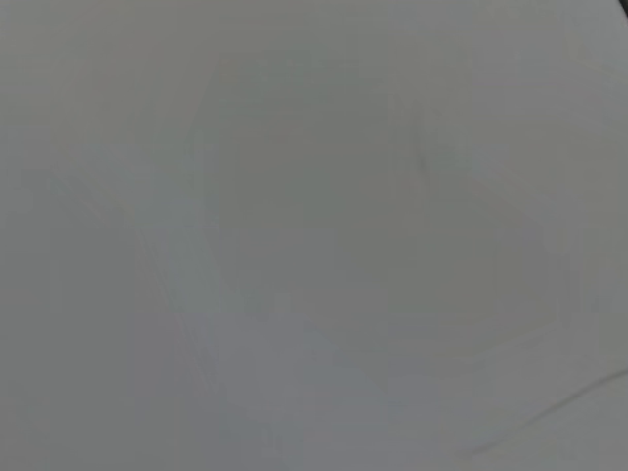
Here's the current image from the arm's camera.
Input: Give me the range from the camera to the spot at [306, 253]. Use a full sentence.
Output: In camera coordinates, the spot at [306, 253] has a depth of 27.9 cm.
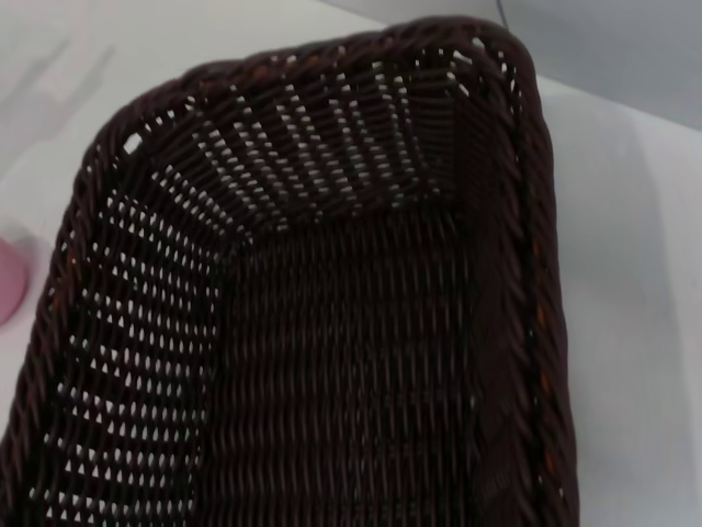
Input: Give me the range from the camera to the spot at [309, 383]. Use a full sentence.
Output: In camera coordinates, the spot at [309, 383] has a depth of 33.9 cm.
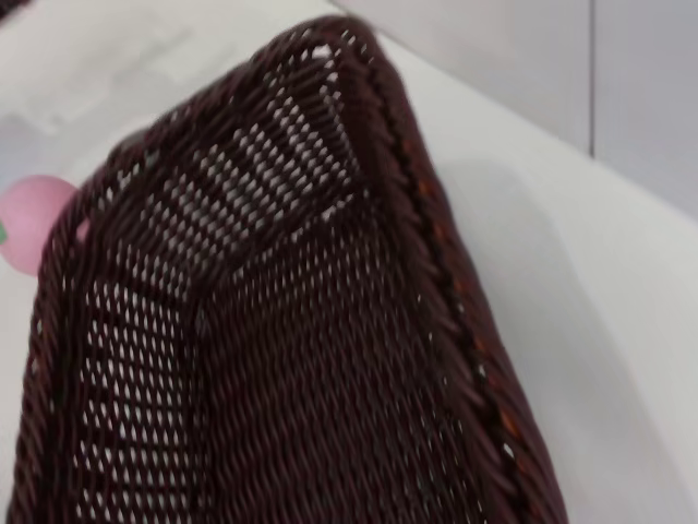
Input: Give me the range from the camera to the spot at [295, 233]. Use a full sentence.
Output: In camera coordinates, the spot at [295, 233] has a depth of 44.2 cm.
